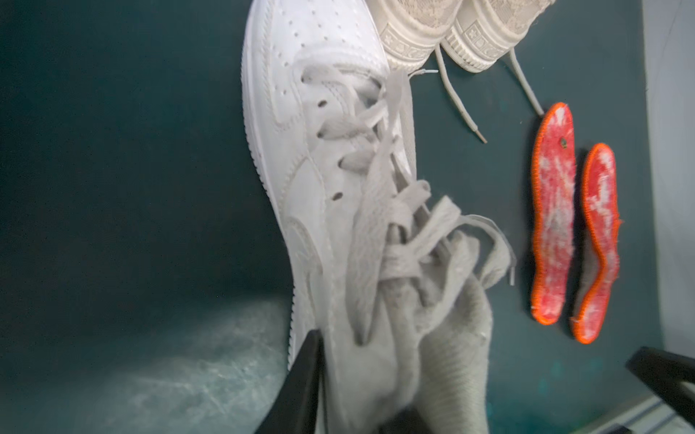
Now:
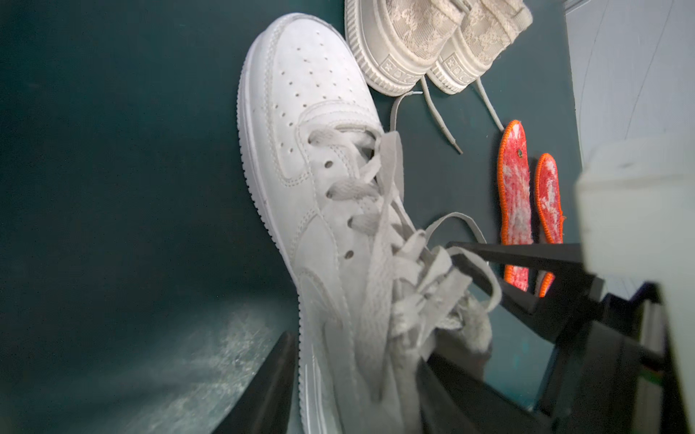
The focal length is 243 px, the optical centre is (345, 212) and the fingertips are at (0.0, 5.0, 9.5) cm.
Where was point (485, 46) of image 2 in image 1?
[516, 9]
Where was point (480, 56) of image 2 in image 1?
[510, 22]
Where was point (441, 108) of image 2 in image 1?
[460, 89]
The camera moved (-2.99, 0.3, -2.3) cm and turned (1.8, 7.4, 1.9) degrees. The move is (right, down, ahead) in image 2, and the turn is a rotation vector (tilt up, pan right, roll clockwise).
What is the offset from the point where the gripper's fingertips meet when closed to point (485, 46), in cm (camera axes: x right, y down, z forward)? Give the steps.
Same point in image 1: (516, 9)
Lens distortion: small
Without the rotation = (516, 9) rotated by (-1.8, -7.4, -1.9) degrees = (464, 31)
Shift in x = 464 - 485 = -21 px
Pixels from centre = 464 - 345 = 119 px
Depth = (focal length · move right - pixels from centre · move ahead) / shift = (243 · (-2.99) - 119 · (-2.3)) / (-21) = (-726.57 - (-273.7)) / (-21) = -452.87 / (-21) = 21.6 cm
Right of the camera ≈ 12.5 cm
Down from the camera ≈ -13.8 cm
From the fingertips = (right, down, depth) - fingertips = (12.5, -13.8, 21.6) - (0.0, 5.0, 9.5) = (12.5, -18.8, 12.1) cm
If I closed now, would that point be between the fingertips? no
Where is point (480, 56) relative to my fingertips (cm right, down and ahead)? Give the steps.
Same point in image 1: (510, 22)
Lens distortion: small
Without the rotation = (510, 22) rotated by (-1.8, -7.4, -1.9) degrees = (459, 42)
Shift in x = 459 - 480 = -21 px
Pixels from centre = 459 - 345 = 114 px
Depth = (focal length · move right - pixels from centre · move ahead) / shift = (243 · (-2.99) - 114 · (-2.3)) / (-21) = (-726.57 - (-262.2)) / (-21) = -464.37 / (-21) = 22.1 cm
Right of the camera ≈ 12.3 cm
Down from the camera ≈ -13.3 cm
From the fingertips = (right, down, depth) - fingertips = (12.3, -13.3, 22.1) - (0.0, 5.0, 9.5) = (12.3, -18.3, 12.6) cm
If I closed now, would that point be between the fingertips? no
